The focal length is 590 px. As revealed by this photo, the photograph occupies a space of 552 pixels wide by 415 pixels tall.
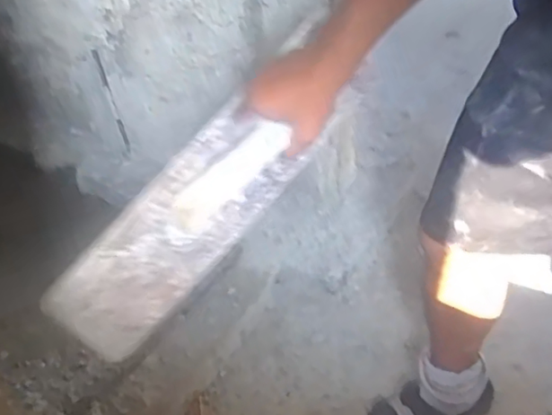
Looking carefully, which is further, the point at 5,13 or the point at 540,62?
the point at 5,13

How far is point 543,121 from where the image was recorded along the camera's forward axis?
61.0cm

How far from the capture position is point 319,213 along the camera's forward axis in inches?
52.96

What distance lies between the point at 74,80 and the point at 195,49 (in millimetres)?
508

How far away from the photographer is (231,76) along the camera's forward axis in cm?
125.0

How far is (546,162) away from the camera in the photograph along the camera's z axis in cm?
63.6

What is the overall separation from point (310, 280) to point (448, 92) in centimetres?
85.6

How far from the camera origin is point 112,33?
1.40m

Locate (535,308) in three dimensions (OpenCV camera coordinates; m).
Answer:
(0.530, 0.206, 1.198)

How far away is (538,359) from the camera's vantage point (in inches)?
44.58

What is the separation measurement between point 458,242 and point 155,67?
0.88 meters

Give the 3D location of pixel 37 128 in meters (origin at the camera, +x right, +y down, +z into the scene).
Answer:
(-0.718, -0.236, 1.780)

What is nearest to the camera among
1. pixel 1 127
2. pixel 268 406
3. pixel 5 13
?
pixel 268 406

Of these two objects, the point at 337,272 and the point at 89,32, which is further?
the point at 89,32

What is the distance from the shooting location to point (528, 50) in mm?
604

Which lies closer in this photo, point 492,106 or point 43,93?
point 492,106

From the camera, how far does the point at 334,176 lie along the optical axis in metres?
1.36

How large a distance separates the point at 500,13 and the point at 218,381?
144.7 centimetres

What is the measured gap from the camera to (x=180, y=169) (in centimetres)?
68.7

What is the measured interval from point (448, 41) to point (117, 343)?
1.57 m

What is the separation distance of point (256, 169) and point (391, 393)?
70.6cm

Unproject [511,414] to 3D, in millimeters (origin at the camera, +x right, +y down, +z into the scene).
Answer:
(434, 381, 1083)

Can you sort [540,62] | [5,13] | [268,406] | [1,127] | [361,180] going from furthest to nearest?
[1,127], [5,13], [361,180], [268,406], [540,62]
